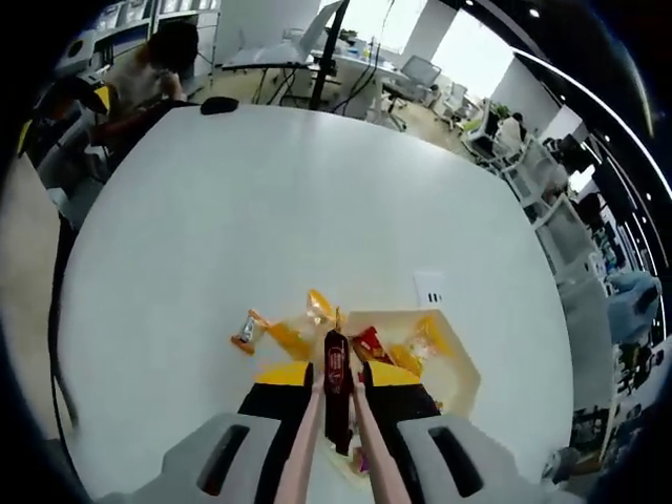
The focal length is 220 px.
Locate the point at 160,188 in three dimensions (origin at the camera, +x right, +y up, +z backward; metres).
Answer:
(-0.289, 0.114, -0.256)

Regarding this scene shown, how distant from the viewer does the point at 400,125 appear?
7.495 feet

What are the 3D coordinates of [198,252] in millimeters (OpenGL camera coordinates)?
(-172, 9, -233)

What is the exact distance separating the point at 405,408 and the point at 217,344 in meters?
0.20

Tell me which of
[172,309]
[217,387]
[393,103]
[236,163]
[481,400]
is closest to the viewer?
[217,387]

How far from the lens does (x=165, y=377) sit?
0.15 meters

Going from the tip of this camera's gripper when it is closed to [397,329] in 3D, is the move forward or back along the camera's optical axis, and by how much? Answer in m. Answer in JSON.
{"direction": "forward", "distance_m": 0.115}

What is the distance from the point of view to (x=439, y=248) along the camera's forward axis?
347 mm

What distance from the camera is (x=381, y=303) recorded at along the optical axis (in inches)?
10.57

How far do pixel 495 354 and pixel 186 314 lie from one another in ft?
1.45

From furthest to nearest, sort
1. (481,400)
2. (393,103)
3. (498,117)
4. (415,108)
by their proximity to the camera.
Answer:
(415,108), (393,103), (498,117), (481,400)

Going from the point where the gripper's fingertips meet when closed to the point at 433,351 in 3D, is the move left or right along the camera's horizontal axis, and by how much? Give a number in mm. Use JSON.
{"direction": "right", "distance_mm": 96}

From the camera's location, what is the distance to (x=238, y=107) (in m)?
0.42

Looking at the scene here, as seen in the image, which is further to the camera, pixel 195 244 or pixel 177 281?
pixel 195 244

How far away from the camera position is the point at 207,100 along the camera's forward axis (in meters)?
0.36

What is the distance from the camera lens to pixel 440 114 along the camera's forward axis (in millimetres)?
3224

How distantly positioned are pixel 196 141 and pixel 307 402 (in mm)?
473

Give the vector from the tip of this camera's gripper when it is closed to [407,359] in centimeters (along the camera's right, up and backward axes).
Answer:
(6.2, -5.3, -8.8)

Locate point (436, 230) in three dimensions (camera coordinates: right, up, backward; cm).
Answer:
(17.2, 5.2, -36.9)

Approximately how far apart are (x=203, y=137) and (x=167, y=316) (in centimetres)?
35.7

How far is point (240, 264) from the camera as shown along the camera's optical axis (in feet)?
0.80

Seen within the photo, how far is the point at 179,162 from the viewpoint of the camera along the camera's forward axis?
0.955 feet

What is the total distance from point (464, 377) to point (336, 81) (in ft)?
12.99

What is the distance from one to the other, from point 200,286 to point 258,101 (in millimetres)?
2613

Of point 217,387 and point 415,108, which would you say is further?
point 415,108

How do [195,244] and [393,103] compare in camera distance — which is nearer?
[195,244]

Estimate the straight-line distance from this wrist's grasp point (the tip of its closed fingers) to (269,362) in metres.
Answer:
0.12
